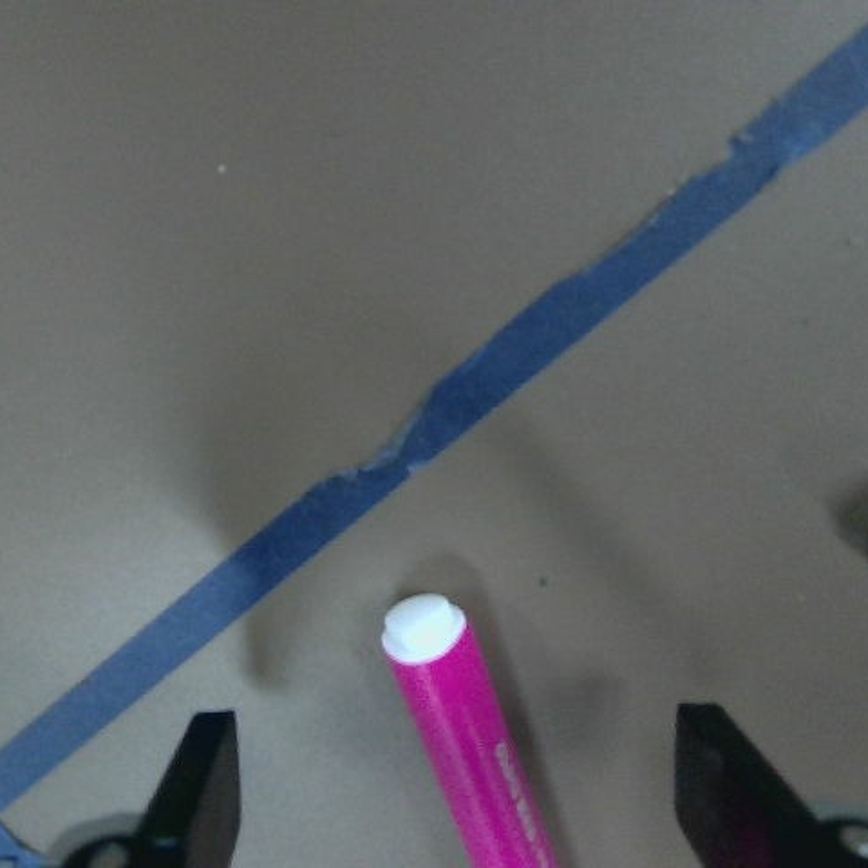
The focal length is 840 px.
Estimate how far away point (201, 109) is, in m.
0.13
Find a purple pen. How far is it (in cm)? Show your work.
Position in the image: (429, 641)
Endpoints: (429, 753), (505, 723)
Size in the image = √((505 − 429)² + (753 − 723)²) = 82 px
True size ≈ 1.4 cm
Distance from the camera = focal length × true size ÷ size in the image = 840 × 1.4 ÷ 82 = 14.3 cm
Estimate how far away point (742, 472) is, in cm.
14.6
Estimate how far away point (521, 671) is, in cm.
15.9
